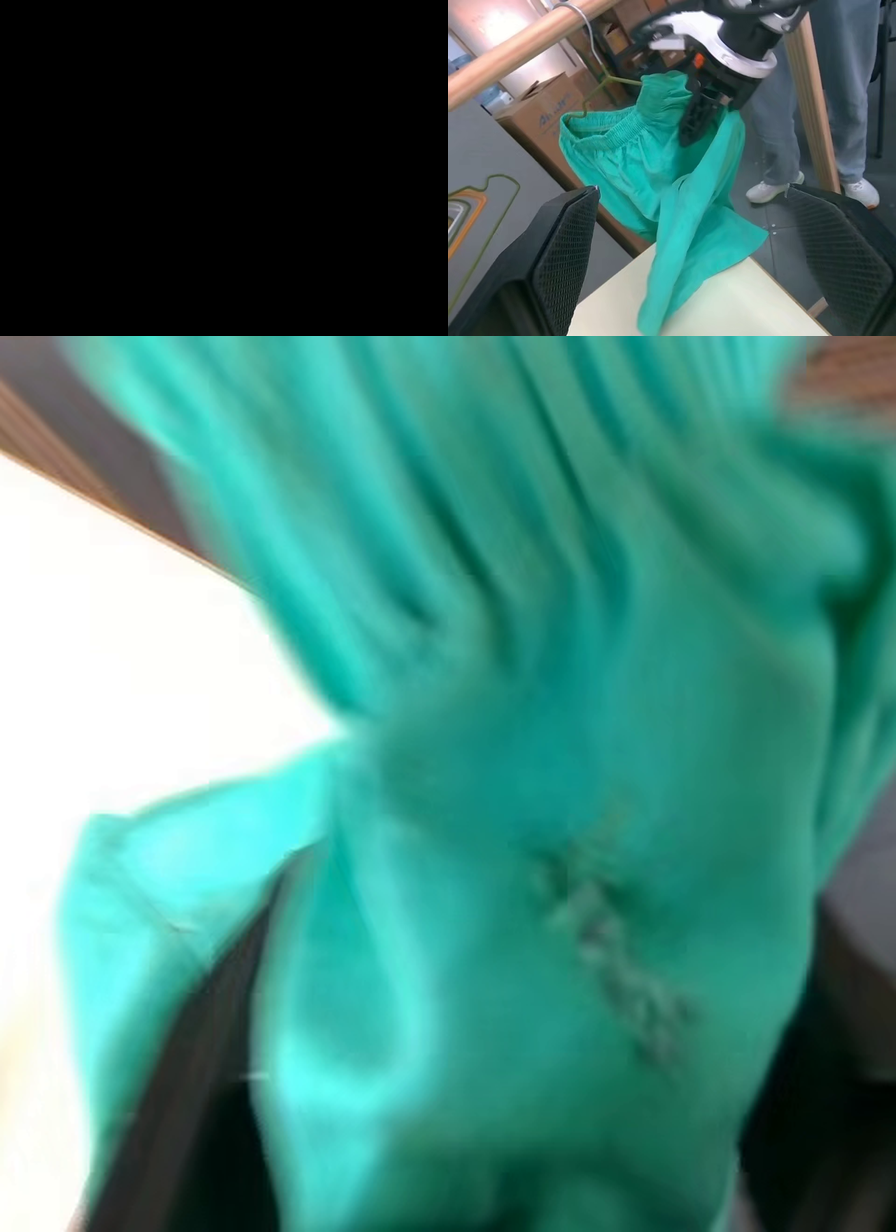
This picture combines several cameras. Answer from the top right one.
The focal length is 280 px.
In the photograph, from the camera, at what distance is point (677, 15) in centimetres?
22.0

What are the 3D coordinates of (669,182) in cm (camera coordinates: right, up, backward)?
(-0.4, -1.5, -33.5)

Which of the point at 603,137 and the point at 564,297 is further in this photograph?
the point at 603,137

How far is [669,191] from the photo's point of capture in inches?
12.35

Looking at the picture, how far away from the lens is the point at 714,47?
0.705 ft

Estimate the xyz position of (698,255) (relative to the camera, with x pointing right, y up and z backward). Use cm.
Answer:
(3.6, -11.6, -37.2)

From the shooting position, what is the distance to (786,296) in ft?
0.97

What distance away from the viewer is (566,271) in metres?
0.07

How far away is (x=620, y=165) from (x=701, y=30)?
0.18m

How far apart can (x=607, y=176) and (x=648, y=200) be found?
0.06 meters

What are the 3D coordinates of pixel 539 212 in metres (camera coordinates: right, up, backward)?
(-0.037, -0.012, -0.077)

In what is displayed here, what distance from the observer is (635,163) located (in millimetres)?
338

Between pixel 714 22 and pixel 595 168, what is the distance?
0.22m

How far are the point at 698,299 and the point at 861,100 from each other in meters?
0.82

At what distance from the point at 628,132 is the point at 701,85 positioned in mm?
121

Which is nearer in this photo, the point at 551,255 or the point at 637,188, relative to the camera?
the point at 551,255

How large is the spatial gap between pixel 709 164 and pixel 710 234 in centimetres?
16.0

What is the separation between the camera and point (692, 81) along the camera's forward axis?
0.25 metres

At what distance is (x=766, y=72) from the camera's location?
0.23 m

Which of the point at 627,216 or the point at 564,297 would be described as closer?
the point at 564,297

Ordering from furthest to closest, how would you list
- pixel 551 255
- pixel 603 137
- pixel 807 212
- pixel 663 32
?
pixel 603 137, pixel 663 32, pixel 807 212, pixel 551 255

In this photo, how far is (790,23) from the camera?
198 millimetres

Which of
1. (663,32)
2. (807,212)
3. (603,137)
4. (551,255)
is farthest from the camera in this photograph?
(603,137)
